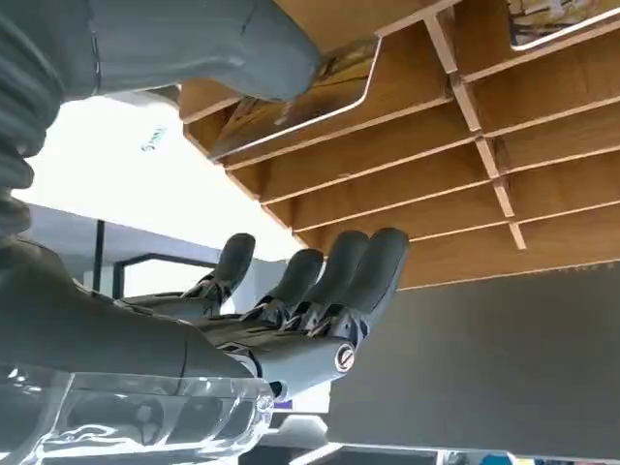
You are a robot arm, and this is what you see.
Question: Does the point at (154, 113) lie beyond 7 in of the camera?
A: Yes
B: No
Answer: A

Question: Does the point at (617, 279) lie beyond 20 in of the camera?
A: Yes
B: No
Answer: B

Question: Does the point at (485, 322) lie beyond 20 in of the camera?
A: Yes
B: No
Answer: B

